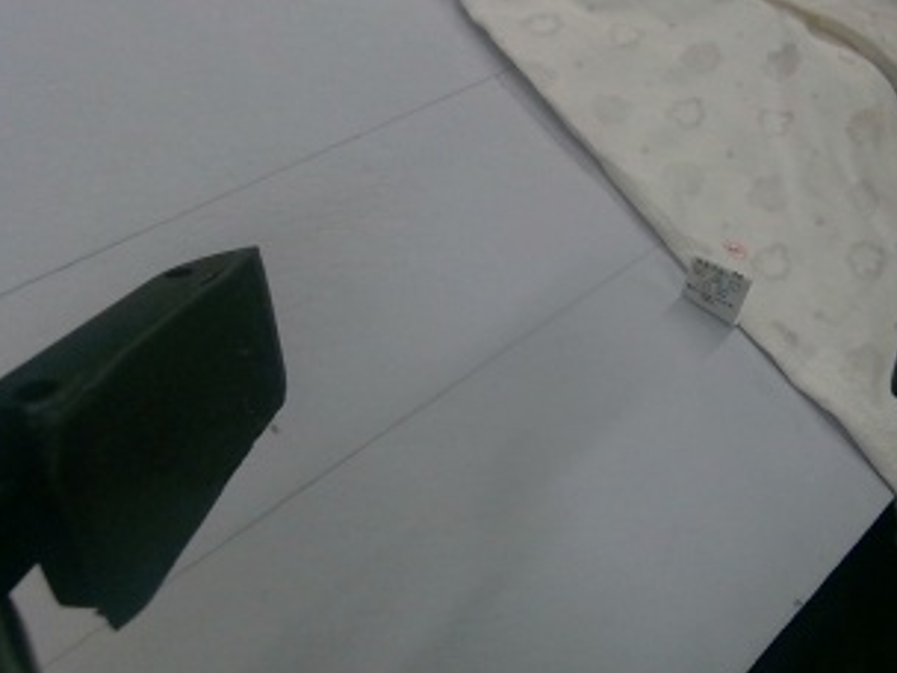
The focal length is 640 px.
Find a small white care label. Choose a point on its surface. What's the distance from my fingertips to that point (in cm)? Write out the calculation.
Where the fingertips would meet: at (571, 303), depth ≈ 10.8 cm
Small white care label: at (718, 287), depth ≈ 19.8 cm
Ahead = object depth − fingertip depth = 19.8 − 10.8 = 9.0 cm
Right of the fingertips ≈ 5.0 cm
Down from the fingertips ≈ -0.9 cm
Distance = √(ahead² + right² + down²) = √(9.0² + 5.0² + (-0.9)²) = 10.3 cm
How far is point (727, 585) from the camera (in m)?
0.171
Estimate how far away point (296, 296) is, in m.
0.187
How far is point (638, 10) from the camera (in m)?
0.269
